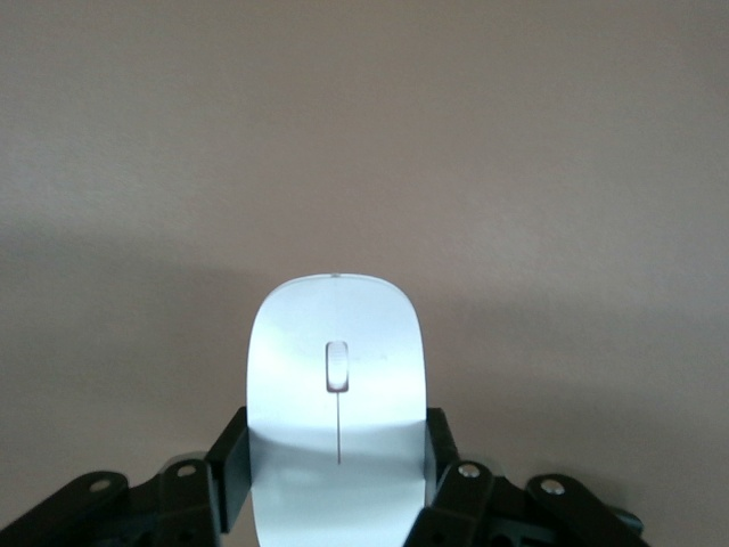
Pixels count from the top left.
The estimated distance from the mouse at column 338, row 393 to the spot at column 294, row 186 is 7.0 inches.
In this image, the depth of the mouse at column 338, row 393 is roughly 5.3 inches.
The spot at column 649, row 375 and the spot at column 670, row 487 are 3.4 inches apart.
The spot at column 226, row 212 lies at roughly 11.0 inches from the camera.
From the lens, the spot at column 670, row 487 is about 12.7 inches away.
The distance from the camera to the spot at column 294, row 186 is 11.1 inches.
